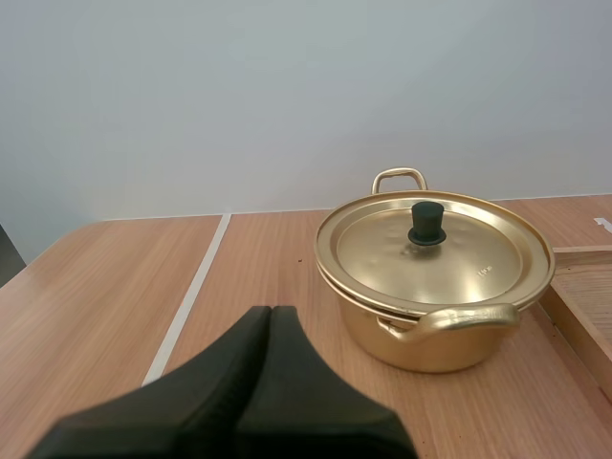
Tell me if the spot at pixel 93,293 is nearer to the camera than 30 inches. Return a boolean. True
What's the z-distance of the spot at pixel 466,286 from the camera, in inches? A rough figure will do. 9 inches
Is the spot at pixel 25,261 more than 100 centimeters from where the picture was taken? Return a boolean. False
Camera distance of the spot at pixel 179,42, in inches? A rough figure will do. 16 inches
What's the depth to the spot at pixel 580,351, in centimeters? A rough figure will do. 26 centimeters
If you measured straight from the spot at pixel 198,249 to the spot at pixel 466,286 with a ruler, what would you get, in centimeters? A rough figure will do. 30 centimeters
